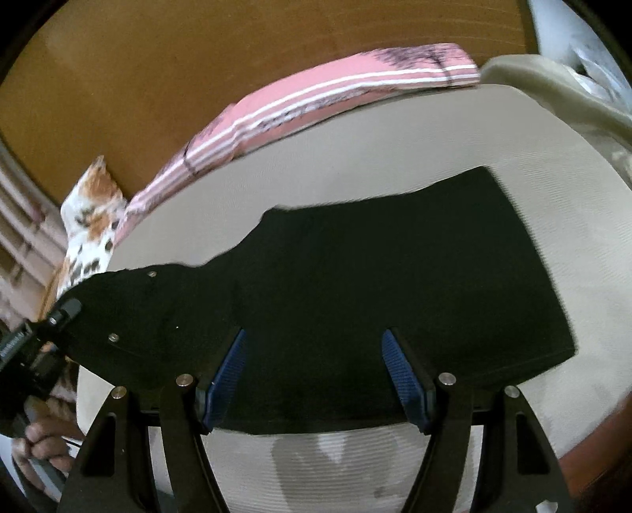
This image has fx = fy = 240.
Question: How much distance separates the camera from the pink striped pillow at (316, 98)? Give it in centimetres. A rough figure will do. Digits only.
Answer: 37

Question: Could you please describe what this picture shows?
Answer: A dark garment lies spread out on a pale beige padded surface in front of two black gripper jaws with blue pads, with a pink striped fabric item and a patterned cushion behind it.

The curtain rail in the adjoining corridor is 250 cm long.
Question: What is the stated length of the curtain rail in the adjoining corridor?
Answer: The curtain rail is 250 cm long.

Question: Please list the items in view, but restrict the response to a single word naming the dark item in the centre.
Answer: Garment

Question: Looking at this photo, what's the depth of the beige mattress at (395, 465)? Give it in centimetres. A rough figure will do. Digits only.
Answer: 12

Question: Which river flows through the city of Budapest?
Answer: The Danube

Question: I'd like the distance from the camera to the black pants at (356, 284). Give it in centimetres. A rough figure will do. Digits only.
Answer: 21

